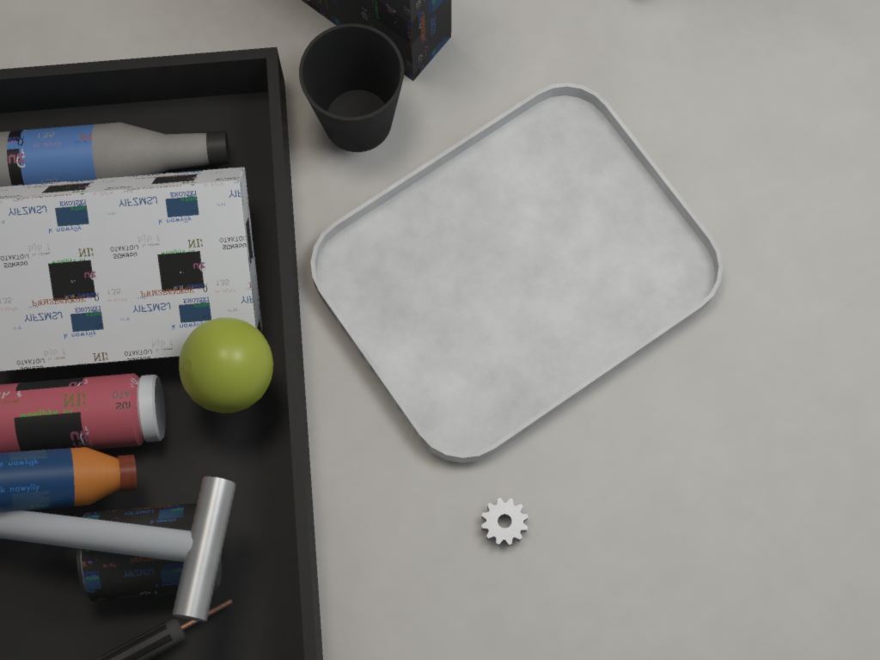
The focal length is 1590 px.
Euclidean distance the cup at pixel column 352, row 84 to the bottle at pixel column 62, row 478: 0.5 m
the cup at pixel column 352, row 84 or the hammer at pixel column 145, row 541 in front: the hammer
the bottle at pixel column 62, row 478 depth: 1.3 m
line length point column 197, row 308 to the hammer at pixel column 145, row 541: 0.2 m
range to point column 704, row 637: 1.4 m
